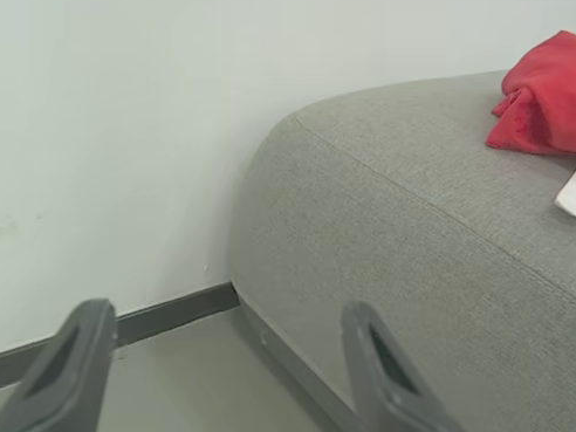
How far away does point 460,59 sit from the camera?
2.820 ft

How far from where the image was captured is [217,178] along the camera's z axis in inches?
26.79

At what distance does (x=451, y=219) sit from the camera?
470mm

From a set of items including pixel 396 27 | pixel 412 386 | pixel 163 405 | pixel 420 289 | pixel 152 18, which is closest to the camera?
pixel 412 386

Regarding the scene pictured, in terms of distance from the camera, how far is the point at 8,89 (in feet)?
1.594

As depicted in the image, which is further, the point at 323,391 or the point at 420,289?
the point at 323,391

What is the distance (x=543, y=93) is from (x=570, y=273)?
0.165 meters

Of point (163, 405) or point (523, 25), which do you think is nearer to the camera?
point (163, 405)

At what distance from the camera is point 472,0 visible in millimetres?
812

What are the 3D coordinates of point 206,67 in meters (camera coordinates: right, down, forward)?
(-0.085, -0.152, 0.604)

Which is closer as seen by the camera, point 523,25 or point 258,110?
point 258,110

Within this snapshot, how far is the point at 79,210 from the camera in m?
0.581

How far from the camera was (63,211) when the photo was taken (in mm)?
571

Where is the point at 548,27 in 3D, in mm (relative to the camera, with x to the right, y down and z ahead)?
(397, -286, 960)

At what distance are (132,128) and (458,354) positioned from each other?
0.374 metres

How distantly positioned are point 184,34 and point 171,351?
0.382m

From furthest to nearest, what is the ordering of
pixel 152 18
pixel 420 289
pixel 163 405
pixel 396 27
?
1. pixel 396 27
2. pixel 163 405
3. pixel 152 18
4. pixel 420 289

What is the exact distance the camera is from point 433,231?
472 millimetres

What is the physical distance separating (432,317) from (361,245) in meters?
0.090

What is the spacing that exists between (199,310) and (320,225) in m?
0.295

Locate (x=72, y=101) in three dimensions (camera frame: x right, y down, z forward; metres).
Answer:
(-0.201, -0.108, 0.527)

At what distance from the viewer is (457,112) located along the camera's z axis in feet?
1.946

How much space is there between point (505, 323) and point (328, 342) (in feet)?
0.595
